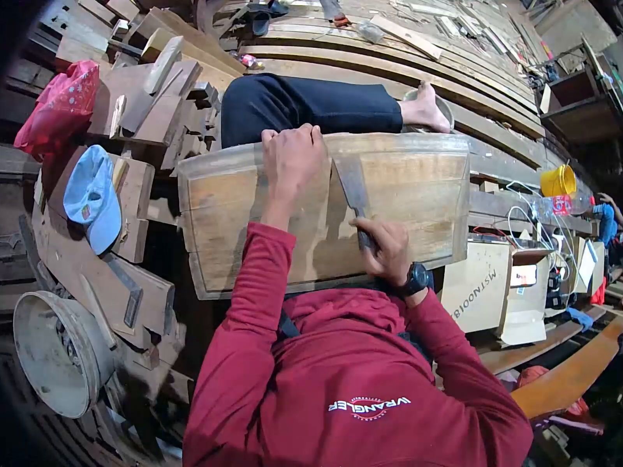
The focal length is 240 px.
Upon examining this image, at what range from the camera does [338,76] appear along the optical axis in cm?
98.4

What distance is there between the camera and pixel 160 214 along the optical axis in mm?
642

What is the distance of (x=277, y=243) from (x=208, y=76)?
2.701ft

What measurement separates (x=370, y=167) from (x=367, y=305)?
0.245 metres

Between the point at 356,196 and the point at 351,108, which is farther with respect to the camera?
the point at 351,108

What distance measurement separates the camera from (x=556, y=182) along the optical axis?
1074 millimetres

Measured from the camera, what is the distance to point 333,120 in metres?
0.421

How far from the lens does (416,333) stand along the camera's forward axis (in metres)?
0.400

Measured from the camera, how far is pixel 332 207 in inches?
15.96

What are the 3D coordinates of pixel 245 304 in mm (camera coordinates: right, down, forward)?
(-103, 109, 347)

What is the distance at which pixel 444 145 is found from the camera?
1.331 feet

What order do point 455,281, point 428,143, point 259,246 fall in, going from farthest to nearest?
1. point 455,281
2. point 428,143
3. point 259,246

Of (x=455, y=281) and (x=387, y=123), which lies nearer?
(x=387, y=123)

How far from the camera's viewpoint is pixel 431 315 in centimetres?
38.3

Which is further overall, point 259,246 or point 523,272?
point 523,272

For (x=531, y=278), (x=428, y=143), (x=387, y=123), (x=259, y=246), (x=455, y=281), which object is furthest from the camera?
(x=531, y=278)

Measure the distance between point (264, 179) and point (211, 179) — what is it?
9.5cm

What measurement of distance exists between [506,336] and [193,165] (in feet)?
3.245

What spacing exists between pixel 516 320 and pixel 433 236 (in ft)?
1.851

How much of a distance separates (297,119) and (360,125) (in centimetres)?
12.9

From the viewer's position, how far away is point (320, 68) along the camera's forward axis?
1.019m

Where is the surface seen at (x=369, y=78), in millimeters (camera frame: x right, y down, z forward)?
(274, -795, 1008)

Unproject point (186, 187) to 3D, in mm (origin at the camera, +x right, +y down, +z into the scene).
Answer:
(-232, -82, 391)
